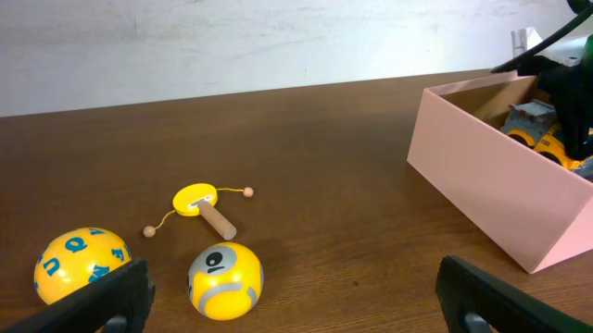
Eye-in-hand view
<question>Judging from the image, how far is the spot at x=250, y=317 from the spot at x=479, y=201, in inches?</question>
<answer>It's about 9.7 inches.</answer>
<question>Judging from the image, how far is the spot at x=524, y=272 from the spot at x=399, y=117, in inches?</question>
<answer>It's about 11.9 inches.</answer>
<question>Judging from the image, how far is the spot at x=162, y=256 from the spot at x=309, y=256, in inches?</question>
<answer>It's about 5.6 inches.</answer>
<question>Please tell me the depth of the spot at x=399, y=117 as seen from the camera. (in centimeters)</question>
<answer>Somewhere near 50.7 centimeters.</answer>
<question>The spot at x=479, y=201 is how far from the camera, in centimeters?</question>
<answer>I'd estimate 30.3 centimeters.</answer>
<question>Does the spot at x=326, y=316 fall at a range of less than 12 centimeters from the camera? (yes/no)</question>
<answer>no</answer>
